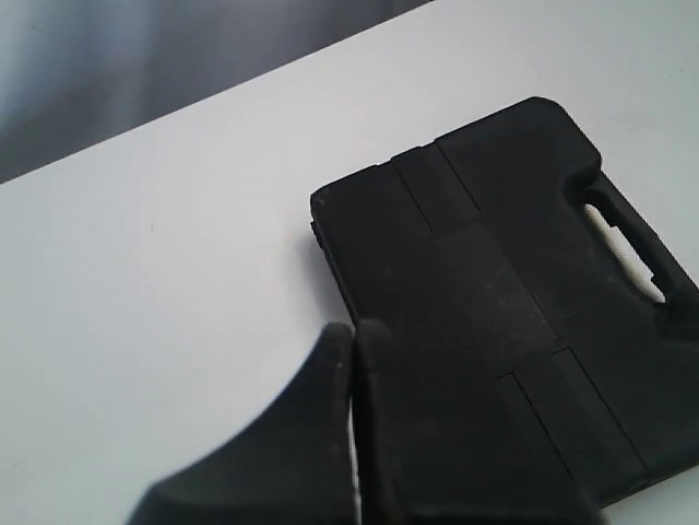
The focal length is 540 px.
So how far away from us is pixel [620, 84] in this picture?
=> 477 mm
So how far away from us is pixel [298, 440] in this picture?
=> 69 mm
So how far away from us is pixel [512, 118] in this picture?
=> 425 mm
So how far away from us is pixel [240, 325] in this picture?
=> 440 mm
So how far away from us is pixel [85, 500] in this picture?
=> 401 mm
So how far away from us is pixel [128, 167] in this picture?
=> 548 mm
